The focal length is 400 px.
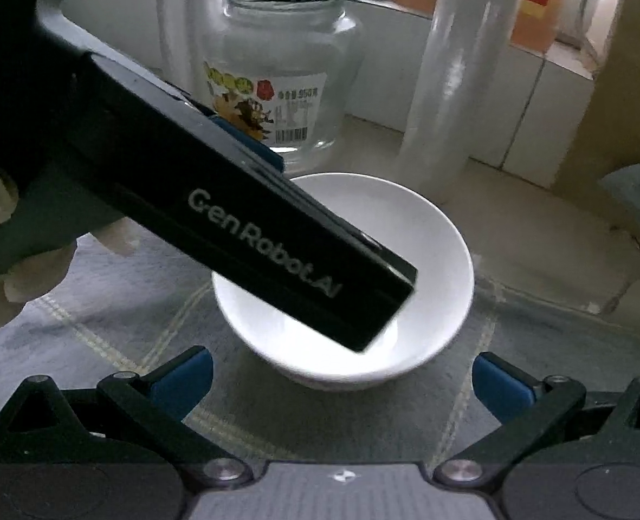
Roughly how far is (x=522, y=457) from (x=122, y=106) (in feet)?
0.292

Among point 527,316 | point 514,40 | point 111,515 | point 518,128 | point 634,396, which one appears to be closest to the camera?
point 111,515

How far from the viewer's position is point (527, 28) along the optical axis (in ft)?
0.755

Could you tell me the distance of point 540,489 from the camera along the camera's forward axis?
0.147ft

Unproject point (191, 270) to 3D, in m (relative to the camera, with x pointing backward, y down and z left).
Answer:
(-0.219, 0.006, 0.073)

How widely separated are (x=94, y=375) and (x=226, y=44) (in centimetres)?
20.2

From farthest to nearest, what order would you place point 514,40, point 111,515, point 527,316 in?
point 514,40, point 527,316, point 111,515

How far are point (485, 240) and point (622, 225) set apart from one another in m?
0.097

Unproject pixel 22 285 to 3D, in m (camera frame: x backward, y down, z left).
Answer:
(-0.097, 0.008, 0.090)

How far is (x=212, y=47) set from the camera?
0.742 feet

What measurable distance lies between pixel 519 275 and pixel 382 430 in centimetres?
13.9

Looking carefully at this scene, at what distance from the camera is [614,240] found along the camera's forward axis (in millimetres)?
271

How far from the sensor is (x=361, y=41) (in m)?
0.249

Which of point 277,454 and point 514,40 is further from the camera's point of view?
point 514,40

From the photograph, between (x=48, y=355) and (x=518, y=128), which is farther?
(x=518, y=128)

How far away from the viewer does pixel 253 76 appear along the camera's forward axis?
22.3 cm

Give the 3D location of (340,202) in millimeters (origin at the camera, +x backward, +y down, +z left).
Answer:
(-199, -29, -10)

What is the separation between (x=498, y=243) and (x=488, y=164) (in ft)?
0.318

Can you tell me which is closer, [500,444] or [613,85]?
[500,444]

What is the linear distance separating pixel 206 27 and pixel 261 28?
0.048 metres

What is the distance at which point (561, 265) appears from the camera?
0.813 feet

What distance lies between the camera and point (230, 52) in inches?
8.66

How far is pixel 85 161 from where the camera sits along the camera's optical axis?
56mm
